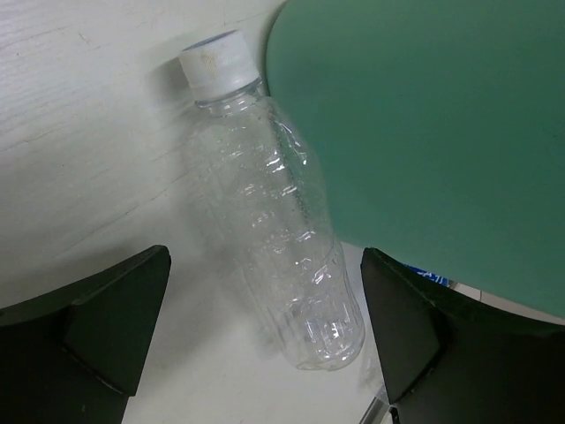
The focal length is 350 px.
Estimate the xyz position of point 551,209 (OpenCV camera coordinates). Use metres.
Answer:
(0.106, -0.002, 0.131)

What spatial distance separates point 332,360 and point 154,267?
15.1 cm

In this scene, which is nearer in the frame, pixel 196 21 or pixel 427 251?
pixel 196 21

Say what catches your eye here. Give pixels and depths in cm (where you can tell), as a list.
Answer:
- clear bottle [282, 230]
- bin wall [441, 132]: 14.5 cm

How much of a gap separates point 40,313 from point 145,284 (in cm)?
4.9

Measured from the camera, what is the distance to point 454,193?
0.156m

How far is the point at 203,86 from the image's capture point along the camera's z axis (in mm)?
143

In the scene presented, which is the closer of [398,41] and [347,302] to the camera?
[398,41]

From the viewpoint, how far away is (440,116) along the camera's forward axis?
0.468 feet

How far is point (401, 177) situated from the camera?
0.563 ft

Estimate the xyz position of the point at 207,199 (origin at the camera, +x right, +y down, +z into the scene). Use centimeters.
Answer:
(-3.8, -0.9, 19.5)

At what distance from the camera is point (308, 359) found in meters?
0.231

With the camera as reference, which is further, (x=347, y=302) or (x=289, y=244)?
(x=347, y=302)

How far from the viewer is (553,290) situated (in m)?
0.153

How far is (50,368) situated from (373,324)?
0.338 ft

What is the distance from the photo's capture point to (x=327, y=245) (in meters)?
0.195

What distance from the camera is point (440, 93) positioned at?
0.138 meters

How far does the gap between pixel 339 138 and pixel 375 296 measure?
9.3 cm
